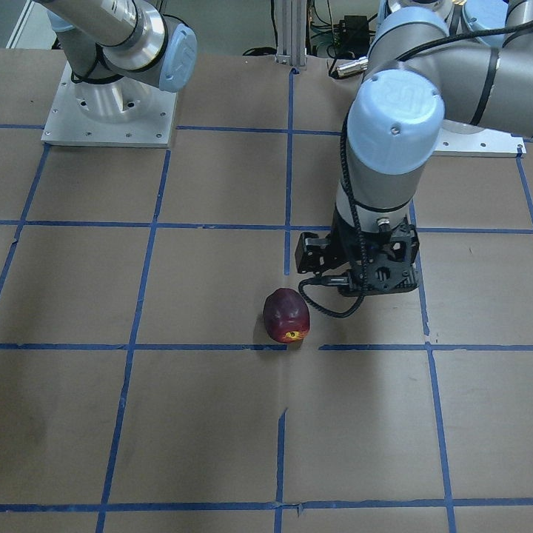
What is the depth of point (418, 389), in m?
0.828
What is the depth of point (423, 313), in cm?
89.9
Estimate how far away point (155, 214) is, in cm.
97.7
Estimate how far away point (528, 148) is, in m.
1.095
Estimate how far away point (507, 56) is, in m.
0.473
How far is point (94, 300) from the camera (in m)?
0.876
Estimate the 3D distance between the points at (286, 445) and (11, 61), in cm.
105.1
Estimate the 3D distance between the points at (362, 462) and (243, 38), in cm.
203.7
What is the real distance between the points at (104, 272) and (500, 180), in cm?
78.1
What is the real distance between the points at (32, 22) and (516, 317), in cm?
238.0
